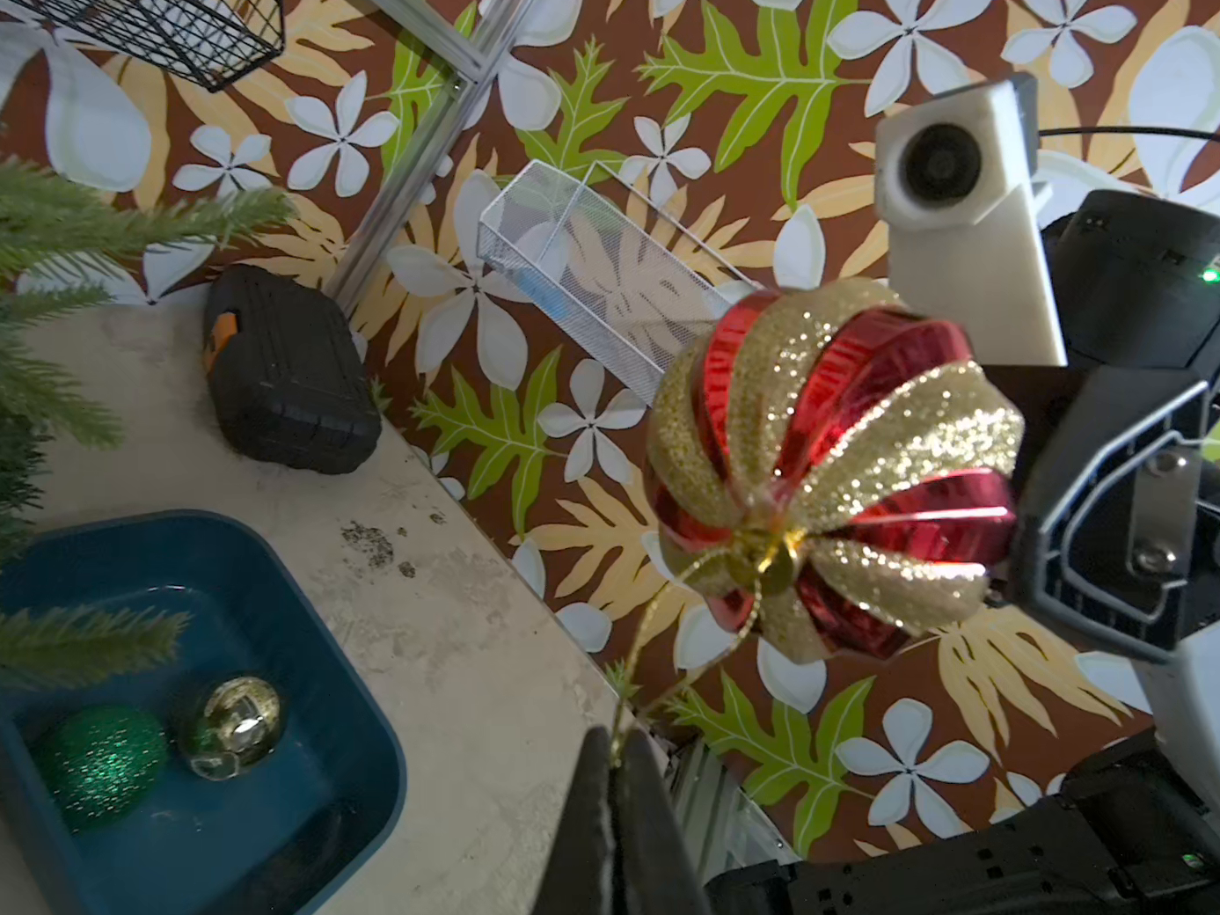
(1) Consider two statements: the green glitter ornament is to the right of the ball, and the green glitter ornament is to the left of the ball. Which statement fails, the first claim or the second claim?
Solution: the first claim
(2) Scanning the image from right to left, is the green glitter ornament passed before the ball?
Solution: no
